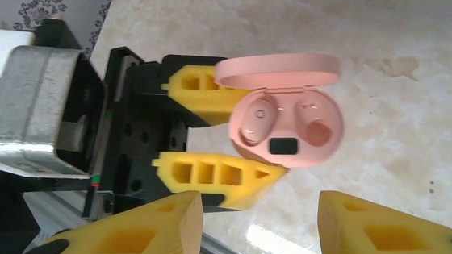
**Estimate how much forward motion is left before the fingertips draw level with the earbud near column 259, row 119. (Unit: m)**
0.074 m along the approach axis.

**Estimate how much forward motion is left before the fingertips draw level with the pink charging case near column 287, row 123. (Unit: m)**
0.070 m along the approach axis.

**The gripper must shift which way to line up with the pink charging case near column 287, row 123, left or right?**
I'd say right.

